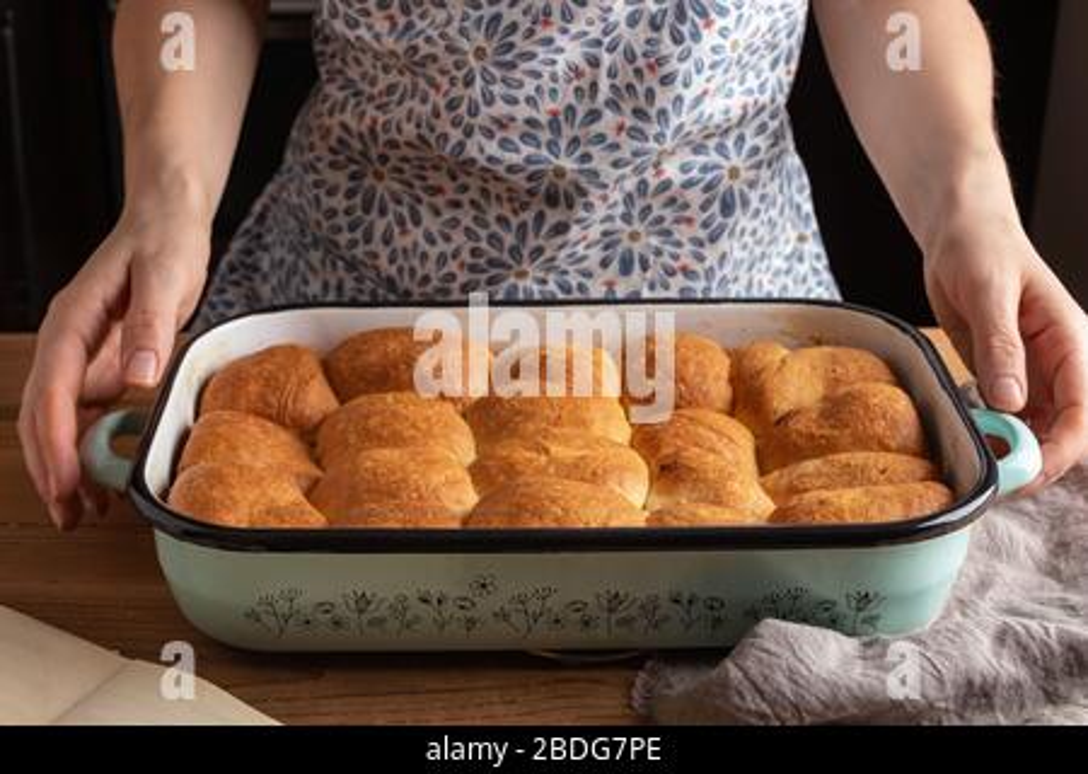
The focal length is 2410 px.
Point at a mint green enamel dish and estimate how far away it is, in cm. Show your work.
Position in the image: (562, 562)
Edges: (155, 540), (1033, 475)
Size in the image = √((1033 − 155)² + (540 − 475)²) = 880 px
Actual size ≈ 35.4 cm
Depth = focal length × actual size ÷ size in the image = 2410 × 35.4 ÷ 880 = 96.9 cm
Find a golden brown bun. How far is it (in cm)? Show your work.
Position in the image: (864, 504)
Edges: (772, 516), (951, 494)
Size in the image = √((951 − 772)² + (516 − 494)²) = 180 px
Actual size ≈ 7.4 cm
Depth = focal length × actual size ÷ size in the image = 2410 × 7.4 ÷ 180 = 99.1 cm
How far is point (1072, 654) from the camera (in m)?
0.970
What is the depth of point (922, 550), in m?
0.961
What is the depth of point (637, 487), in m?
1.031
